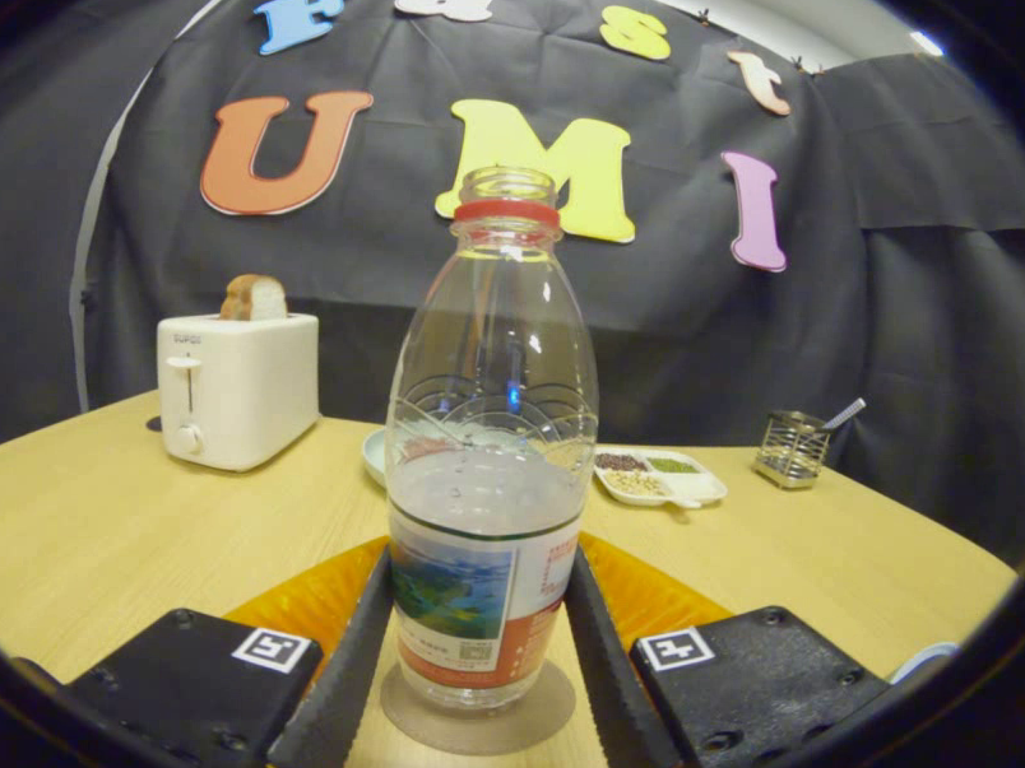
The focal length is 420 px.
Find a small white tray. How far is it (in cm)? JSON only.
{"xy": [695, 488], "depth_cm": 41.6}
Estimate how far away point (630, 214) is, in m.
0.627
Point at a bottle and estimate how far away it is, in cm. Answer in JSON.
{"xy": [496, 403], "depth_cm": 9.8}
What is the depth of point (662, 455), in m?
0.520
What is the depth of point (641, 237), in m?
0.632
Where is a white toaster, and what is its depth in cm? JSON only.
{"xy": [236, 364], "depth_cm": 33.7}
